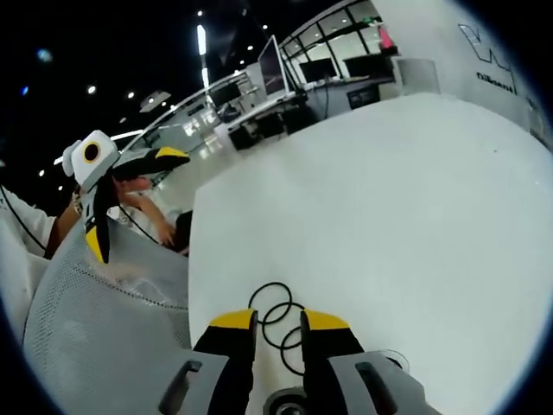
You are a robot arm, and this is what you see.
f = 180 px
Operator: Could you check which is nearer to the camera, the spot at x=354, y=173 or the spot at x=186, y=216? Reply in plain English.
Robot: The spot at x=354, y=173, by the look of it.
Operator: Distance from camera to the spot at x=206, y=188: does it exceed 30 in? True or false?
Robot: false
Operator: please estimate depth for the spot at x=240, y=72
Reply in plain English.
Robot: That's 151.5 in.
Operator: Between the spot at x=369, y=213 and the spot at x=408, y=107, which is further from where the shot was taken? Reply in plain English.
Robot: I'd go with the spot at x=408, y=107.
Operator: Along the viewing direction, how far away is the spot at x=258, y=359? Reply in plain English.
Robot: About 4.7 in.
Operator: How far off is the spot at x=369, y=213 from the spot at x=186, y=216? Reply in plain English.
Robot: I get 37.7 in.
